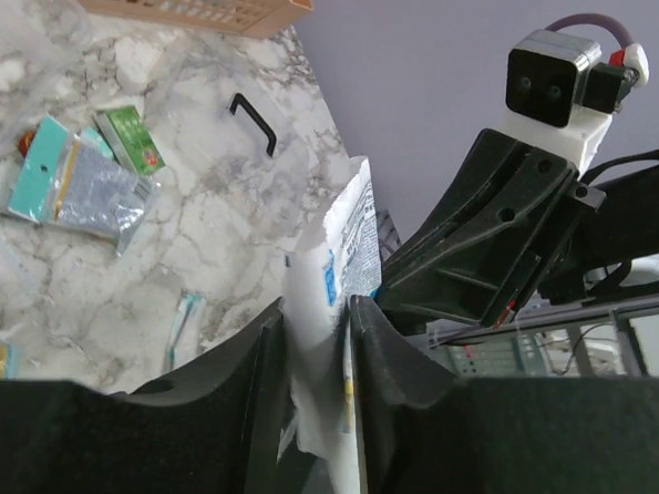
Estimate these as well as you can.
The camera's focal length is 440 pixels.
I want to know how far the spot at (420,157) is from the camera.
79.2 centimeters.
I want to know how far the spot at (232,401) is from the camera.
6.9 centimeters.
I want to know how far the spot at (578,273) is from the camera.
31.3 centimeters.
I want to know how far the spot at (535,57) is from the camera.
22.5 centimeters.
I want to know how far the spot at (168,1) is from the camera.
42.4 centimeters.
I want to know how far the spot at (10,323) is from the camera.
27.5 centimeters.
